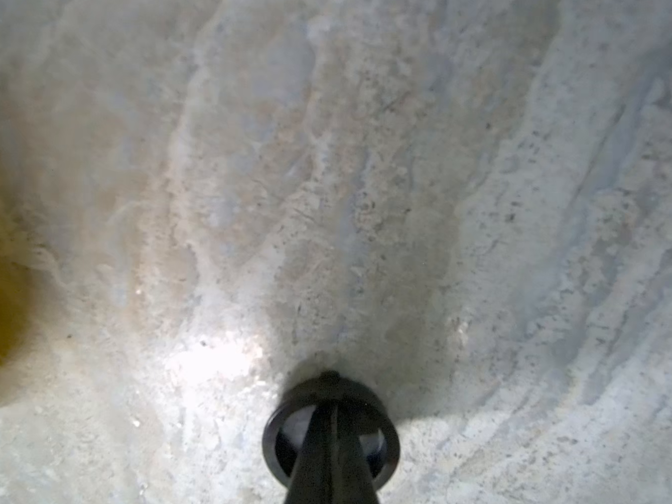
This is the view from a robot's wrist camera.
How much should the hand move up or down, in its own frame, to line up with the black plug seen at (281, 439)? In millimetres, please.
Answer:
5 millimetres down
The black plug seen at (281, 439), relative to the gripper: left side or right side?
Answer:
left
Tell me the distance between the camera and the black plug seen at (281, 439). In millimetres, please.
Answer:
97 millimetres
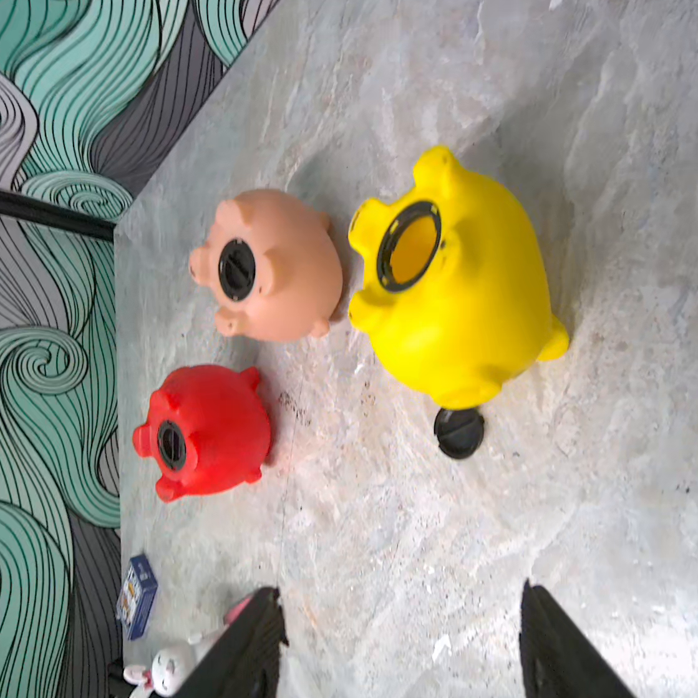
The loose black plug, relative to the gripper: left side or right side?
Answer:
right
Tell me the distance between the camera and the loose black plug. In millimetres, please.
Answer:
289 millimetres
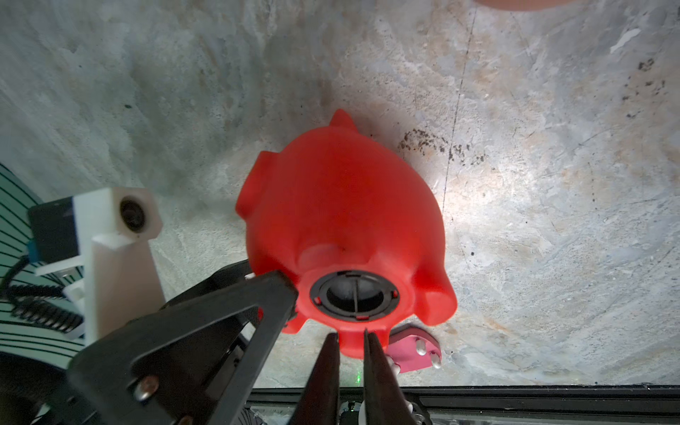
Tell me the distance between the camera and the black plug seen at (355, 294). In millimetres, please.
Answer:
121 millimetres
